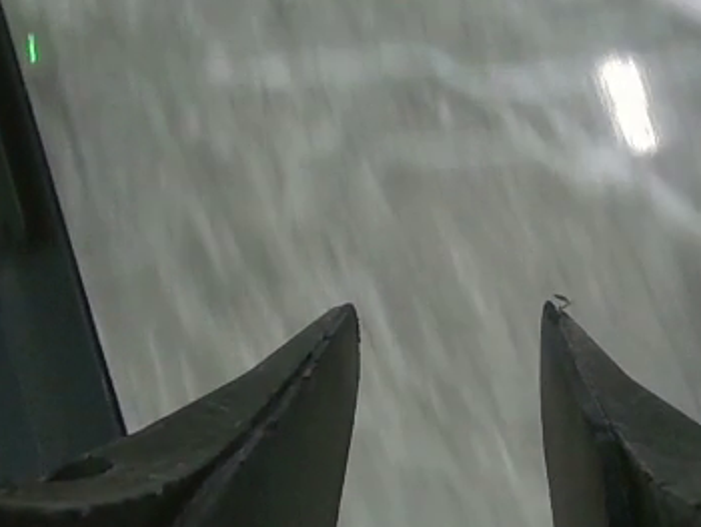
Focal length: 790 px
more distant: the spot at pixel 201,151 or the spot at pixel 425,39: The spot at pixel 201,151.
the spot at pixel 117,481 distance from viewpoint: 7.4 centimeters.
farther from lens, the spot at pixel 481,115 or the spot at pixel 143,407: The spot at pixel 143,407.
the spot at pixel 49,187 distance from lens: 39.2 centimeters.
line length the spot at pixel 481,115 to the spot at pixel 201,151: 13.0 centimeters.
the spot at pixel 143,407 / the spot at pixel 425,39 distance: 22.1 centimeters.
